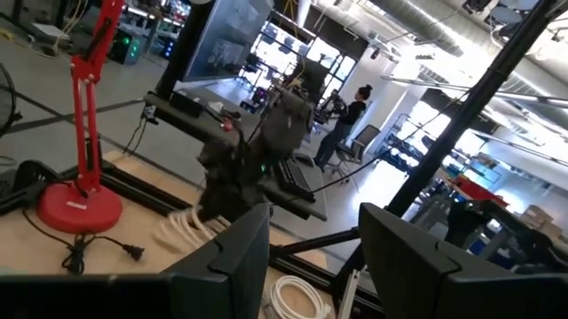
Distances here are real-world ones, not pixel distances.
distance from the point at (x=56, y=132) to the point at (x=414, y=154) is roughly 4.82 m
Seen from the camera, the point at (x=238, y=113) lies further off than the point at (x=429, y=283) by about 1.24 m.
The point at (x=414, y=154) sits 4.90 m from the camera.
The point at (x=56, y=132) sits 2.40 m from the camera.
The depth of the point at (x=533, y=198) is 4.68 m.
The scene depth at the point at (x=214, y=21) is 0.95 m.
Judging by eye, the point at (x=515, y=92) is 4.27 m from the camera.
